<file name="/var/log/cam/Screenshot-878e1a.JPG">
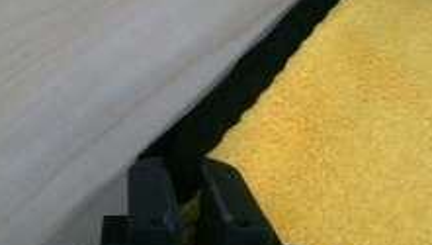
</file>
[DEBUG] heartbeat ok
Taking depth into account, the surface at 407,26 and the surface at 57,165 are 12.3 centimetres apart.
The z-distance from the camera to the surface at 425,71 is 14.5 centimetres.
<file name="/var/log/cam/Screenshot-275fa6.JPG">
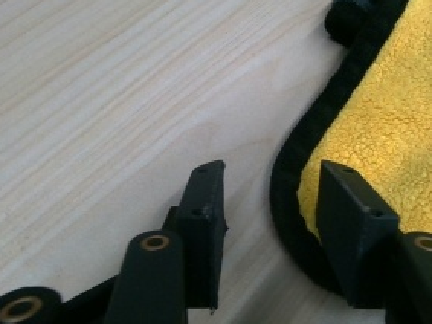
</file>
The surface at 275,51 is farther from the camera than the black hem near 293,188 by 3.0 centimetres.
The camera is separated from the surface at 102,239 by 11.2 centimetres.
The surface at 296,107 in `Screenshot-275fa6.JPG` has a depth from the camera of 12.8 centimetres.
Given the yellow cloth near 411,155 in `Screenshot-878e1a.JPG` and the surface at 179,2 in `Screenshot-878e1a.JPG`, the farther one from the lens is the surface at 179,2 in `Screenshot-878e1a.JPG`.
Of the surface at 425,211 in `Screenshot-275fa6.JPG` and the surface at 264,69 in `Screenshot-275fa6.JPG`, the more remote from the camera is the surface at 264,69 in `Screenshot-275fa6.JPG`.
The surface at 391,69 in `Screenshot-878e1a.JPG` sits 14.2 centimetres from the camera.
